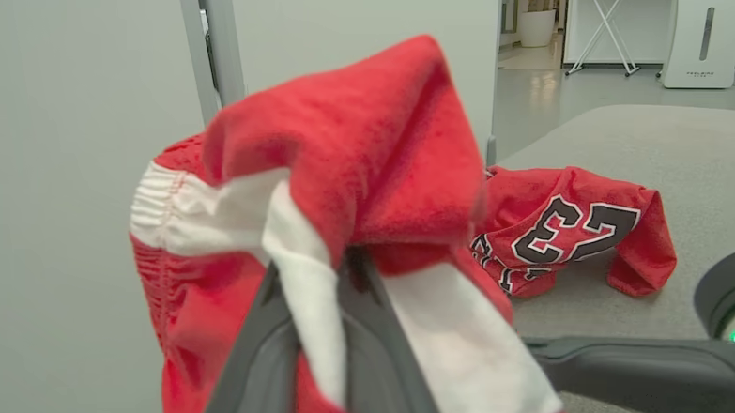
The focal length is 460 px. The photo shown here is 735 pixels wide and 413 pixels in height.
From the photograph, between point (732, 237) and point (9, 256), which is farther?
point (732, 237)

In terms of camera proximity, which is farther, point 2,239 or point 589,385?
point 2,239

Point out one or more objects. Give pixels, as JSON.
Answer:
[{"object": "garment", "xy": [364, 132]}]

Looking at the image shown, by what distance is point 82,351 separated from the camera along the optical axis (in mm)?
541

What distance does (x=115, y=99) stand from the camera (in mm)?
523

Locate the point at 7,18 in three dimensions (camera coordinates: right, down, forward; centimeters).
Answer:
(-36.1, -19.2, 41.6)

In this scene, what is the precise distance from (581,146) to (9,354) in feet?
2.961

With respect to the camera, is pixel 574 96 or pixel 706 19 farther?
pixel 574 96

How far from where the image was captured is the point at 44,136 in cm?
46.5

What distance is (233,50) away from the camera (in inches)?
25.53

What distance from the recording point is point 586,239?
426 mm

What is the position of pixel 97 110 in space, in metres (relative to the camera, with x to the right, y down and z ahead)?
(-0.317, -0.114, 0.508)

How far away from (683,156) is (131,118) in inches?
31.76

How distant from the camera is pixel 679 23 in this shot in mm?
2660

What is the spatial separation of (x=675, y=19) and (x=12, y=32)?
123.02 inches

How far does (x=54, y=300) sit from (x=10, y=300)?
4.8 centimetres

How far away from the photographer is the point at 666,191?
2.104 ft

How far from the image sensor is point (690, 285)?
45.7cm
